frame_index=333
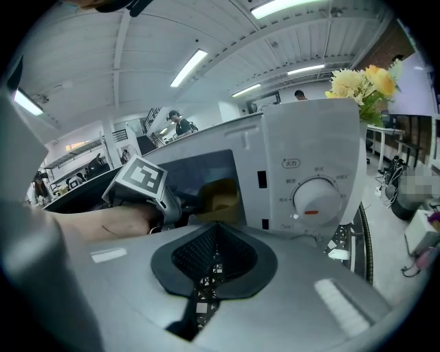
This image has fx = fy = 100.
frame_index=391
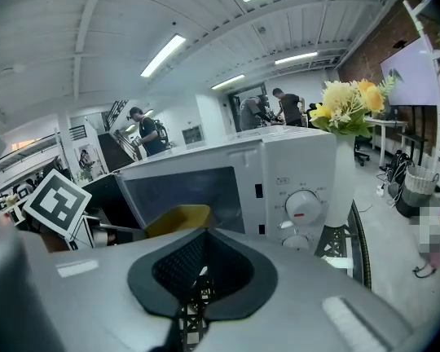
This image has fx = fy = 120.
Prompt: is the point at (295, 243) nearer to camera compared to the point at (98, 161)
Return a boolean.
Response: true

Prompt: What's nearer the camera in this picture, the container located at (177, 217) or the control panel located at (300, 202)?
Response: the control panel

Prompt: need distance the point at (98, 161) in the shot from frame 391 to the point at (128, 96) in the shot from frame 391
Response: ~289.9 centimeters

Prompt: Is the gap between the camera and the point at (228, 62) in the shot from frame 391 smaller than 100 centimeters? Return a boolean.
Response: false

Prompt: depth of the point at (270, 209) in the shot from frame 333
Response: ~12.6 centimeters

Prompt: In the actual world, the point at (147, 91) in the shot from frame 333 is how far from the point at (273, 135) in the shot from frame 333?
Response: ~377.5 centimeters

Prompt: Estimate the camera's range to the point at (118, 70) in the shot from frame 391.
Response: ~156.2 centimeters

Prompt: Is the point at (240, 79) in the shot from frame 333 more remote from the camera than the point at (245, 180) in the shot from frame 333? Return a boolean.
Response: true

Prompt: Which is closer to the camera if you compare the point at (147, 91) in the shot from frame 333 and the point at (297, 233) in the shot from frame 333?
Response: the point at (297, 233) in the shot from frame 333

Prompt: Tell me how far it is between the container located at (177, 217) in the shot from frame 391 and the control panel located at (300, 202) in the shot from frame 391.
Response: ~25.4 centimeters

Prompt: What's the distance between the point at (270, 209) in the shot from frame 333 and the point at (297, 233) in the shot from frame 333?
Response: ~4.4 centimeters

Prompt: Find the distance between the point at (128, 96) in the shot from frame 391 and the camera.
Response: ~268.4 centimeters

